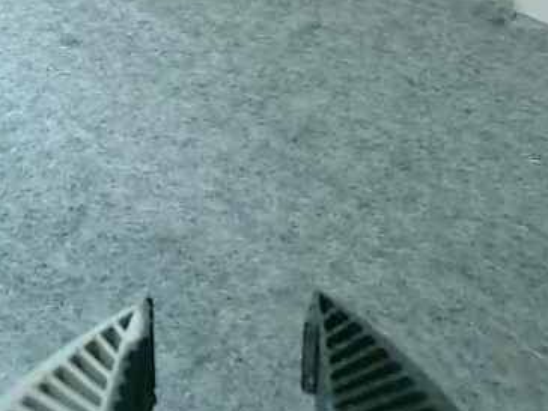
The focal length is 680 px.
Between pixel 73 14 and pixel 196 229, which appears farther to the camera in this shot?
pixel 73 14

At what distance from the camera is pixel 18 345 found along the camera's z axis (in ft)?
0.78

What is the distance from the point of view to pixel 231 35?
1.192 feet

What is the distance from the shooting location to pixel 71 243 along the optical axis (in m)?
0.27

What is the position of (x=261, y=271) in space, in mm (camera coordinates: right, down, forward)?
(-5, 26, 267)

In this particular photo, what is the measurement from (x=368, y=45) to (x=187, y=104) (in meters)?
0.11

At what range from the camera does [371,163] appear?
31.1 centimetres

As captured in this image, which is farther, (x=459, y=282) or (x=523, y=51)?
(x=523, y=51)

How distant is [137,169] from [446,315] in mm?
141

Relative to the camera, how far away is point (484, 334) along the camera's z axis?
0.850ft

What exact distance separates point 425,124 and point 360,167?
0.152 feet

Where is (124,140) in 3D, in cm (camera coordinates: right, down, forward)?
(-6.8, -3.0, 30.6)

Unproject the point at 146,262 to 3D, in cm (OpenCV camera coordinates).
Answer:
(-5.0, 2.3, 26.4)

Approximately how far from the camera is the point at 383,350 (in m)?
0.11

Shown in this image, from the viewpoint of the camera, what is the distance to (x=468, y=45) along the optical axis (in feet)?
1.23

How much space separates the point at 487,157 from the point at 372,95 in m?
0.06

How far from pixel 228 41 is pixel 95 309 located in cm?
17.3

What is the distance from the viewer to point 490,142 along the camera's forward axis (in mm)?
327

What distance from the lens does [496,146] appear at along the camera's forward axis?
0.33 meters

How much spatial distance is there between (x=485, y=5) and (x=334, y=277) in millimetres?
219

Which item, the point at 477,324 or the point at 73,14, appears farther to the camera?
the point at 73,14
